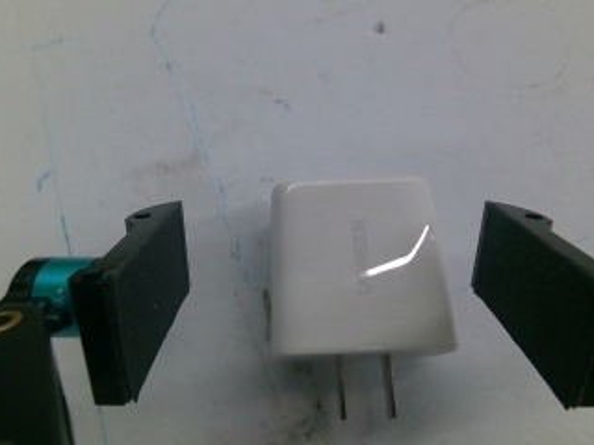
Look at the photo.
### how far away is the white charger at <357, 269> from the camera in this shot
roughly 10.5 centimetres

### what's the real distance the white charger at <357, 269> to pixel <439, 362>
roughly 4.5 centimetres

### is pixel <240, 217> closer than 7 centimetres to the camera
no

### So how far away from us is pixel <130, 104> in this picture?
roughly 16.3 centimetres

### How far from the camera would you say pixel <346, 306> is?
roughly 10.1 centimetres

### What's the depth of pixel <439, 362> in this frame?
roughly 12.3 centimetres

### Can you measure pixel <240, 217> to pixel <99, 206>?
roughly 5.2 centimetres

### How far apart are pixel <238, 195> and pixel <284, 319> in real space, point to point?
roughly 6.0 centimetres

